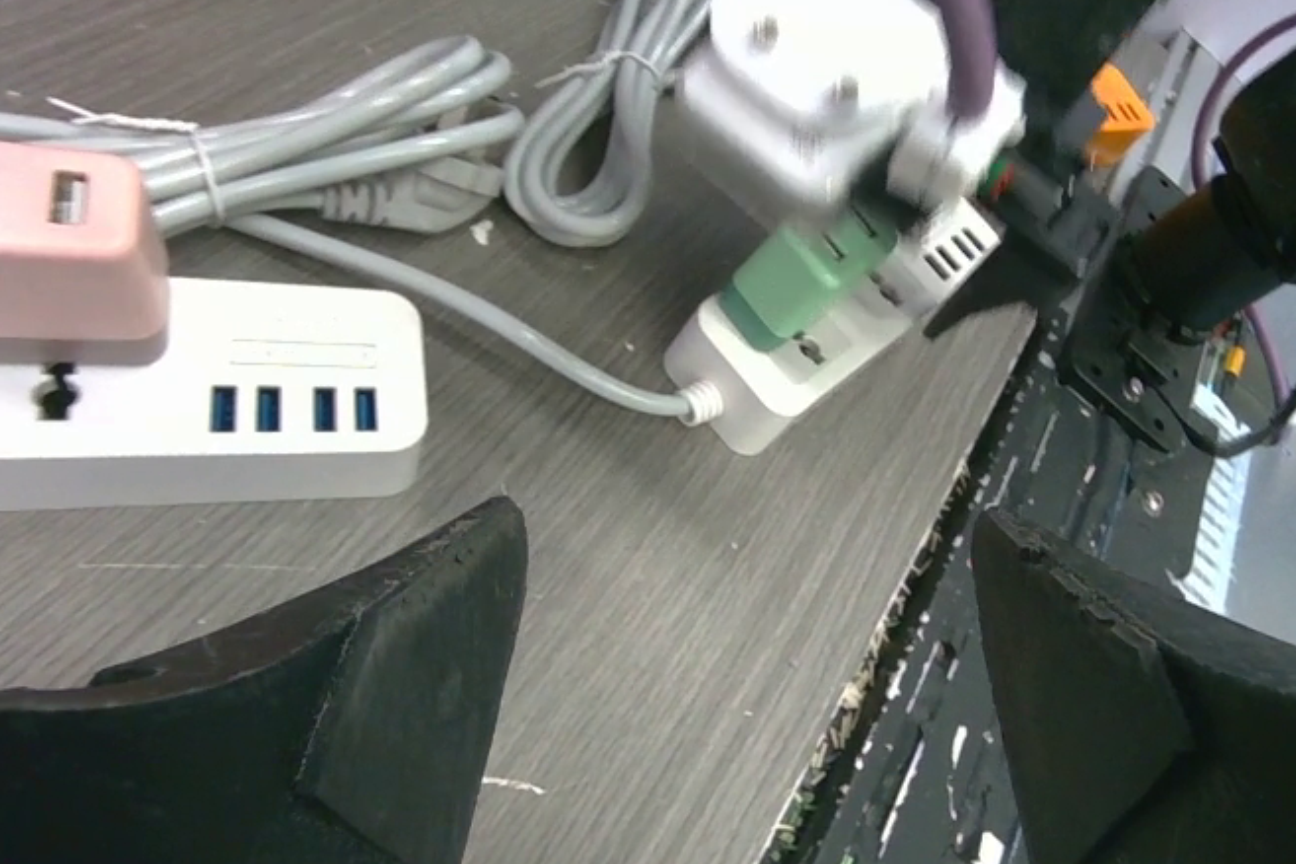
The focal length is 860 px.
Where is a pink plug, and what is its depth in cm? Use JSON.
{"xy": [44, 239], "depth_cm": 15.7}
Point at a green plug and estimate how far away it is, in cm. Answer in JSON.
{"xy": [805, 269], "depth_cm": 24.7}
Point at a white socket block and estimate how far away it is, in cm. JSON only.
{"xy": [298, 352], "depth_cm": 21.4}
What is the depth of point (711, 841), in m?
0.237
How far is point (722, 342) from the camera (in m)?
0.275
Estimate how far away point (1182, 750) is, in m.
0.076
